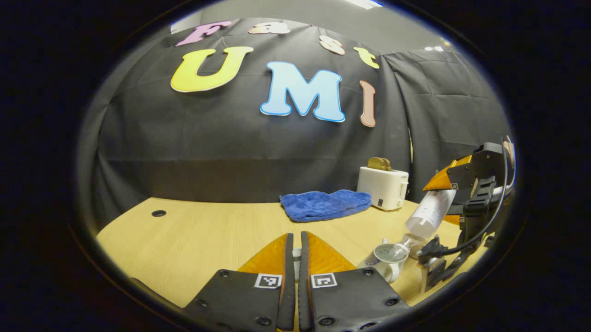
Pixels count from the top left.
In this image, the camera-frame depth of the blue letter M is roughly 54.6 cm.
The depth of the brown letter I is 75.5 cm.
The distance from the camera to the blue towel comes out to 53.8 cm.
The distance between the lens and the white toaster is 52.1 cm.
